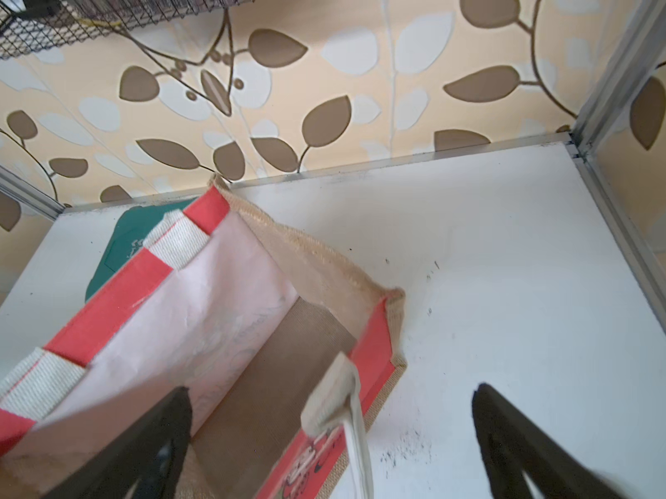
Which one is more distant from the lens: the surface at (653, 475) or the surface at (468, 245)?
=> surface at (468, 245)
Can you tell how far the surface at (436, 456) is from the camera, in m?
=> 0.307
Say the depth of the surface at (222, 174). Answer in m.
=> 0.598
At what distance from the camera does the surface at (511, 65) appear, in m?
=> 0.399
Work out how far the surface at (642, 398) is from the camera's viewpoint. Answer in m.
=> 0.293
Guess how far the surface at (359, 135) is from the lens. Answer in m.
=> 0.505
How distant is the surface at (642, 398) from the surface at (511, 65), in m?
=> 0.404
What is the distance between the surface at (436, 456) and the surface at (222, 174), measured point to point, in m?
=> 0.580
